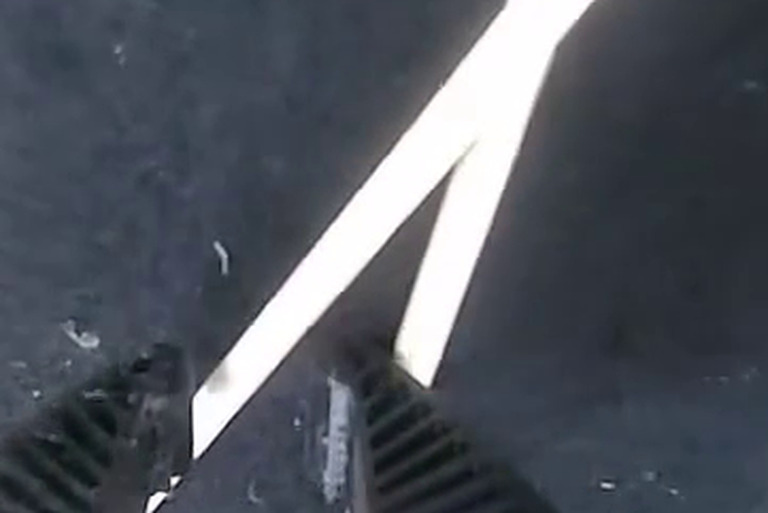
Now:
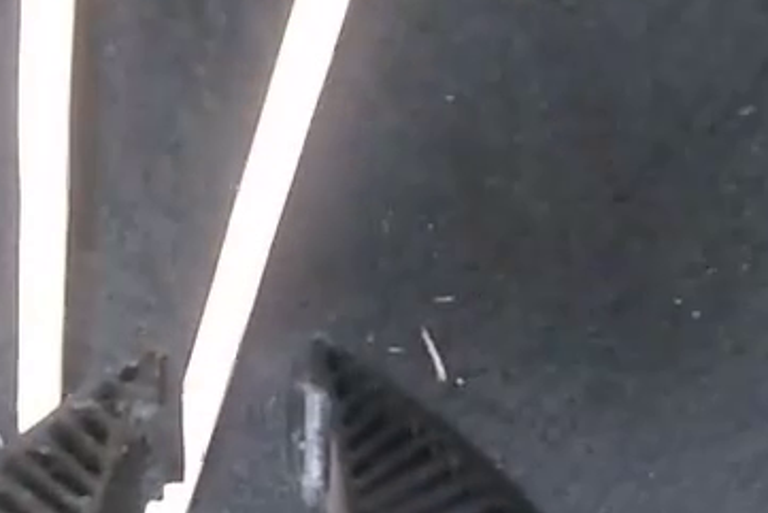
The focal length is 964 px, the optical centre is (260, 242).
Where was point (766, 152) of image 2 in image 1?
out of view
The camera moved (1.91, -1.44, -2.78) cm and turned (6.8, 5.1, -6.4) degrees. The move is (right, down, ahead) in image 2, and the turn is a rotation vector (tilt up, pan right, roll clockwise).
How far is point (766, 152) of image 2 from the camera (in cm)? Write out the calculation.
In image 1: out of view, so can't triangulate
Depth by eye ≈ 12.2 cm
